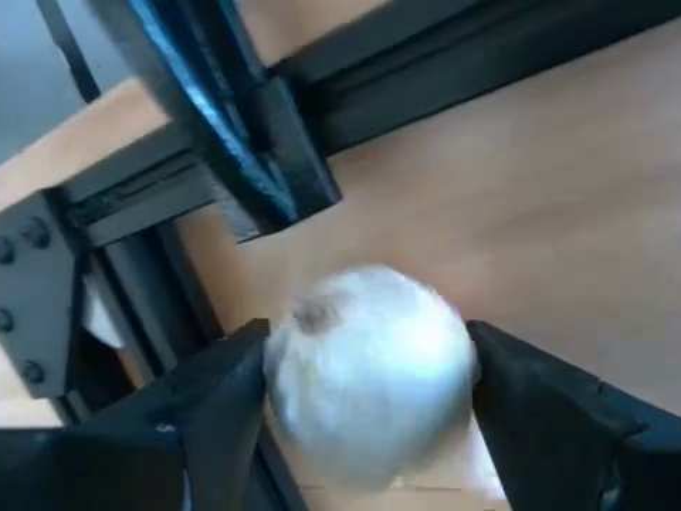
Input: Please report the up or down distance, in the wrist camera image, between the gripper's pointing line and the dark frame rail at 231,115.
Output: A correction of 5.2 cm up.
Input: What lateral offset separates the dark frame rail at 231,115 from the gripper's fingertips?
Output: My estimate is 2.8 cm to the left.
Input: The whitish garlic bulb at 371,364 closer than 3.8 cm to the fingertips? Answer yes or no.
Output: Yes
